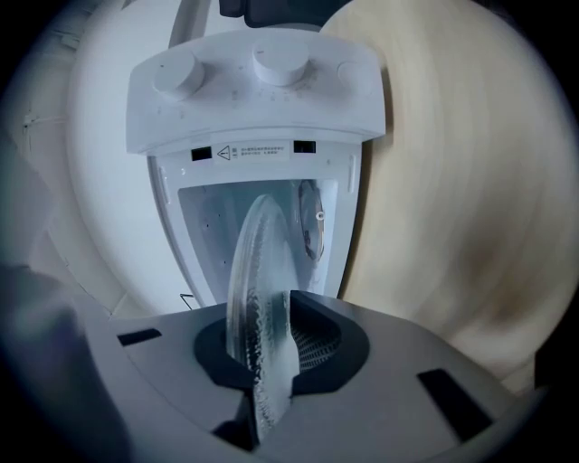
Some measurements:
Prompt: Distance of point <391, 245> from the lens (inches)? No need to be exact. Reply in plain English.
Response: Point <391, 245> has a depth from the camera of 5in.

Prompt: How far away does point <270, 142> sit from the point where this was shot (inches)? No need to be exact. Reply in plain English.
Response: Point <270, 142> is at a depth of 5in.

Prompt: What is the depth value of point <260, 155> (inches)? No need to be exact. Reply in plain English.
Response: In this image, the depth of point <260, 155> is roughly 5in.

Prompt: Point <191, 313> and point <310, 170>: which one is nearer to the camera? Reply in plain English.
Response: Between point <191, 313> and point <310, 170>, the one that comes first in depth is point <191, 313>.

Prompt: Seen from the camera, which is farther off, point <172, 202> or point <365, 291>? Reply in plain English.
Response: Out of point <172, 202> and point <365, 291>, the one further from the camera is point <365, 291>.

